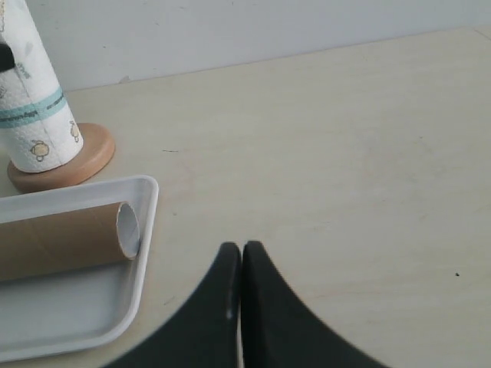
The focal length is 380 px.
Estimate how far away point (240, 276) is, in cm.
9.5
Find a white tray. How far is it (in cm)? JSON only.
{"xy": [69, 307], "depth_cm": 31.5}
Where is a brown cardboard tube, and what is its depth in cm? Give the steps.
Location: (61, 241)
Endpoints: (62, 212), (72, 270)
Span in pixels = √((72 - 62)² + (270 - 212)²) = 59 px
Actual span ≈ 4.9 cm
Distance from the camera = focal length · actual span / span in pixels = 380 · 4.9 / 59 = 31.6 cm
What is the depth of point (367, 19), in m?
0.623
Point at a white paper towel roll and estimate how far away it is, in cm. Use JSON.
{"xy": [30, 99], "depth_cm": 38.7}
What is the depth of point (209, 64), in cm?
65.7
